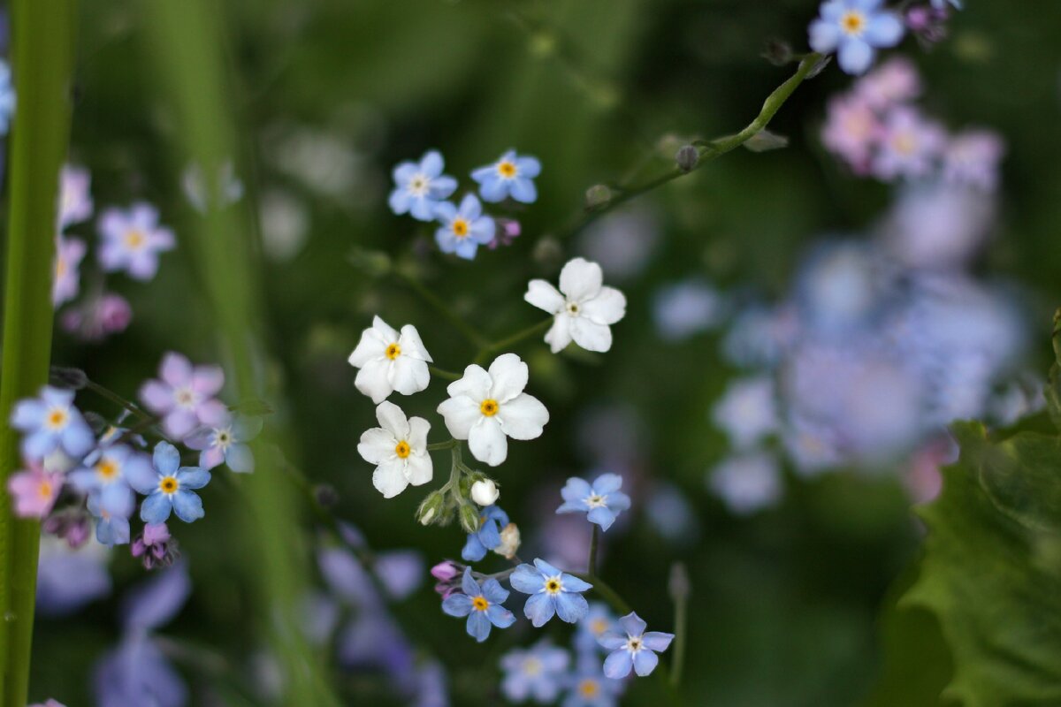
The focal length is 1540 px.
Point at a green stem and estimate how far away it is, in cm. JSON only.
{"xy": [701, 150], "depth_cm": 13.8}
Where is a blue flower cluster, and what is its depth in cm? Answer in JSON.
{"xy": [467, 214], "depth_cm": 14.4}
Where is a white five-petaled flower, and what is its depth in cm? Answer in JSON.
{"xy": [493, 408], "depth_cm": 13.1}
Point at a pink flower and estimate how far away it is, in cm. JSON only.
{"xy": [185, 395], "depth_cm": 14.0}
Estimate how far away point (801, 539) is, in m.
0.208
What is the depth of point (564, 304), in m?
0.138
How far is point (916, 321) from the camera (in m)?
0.198
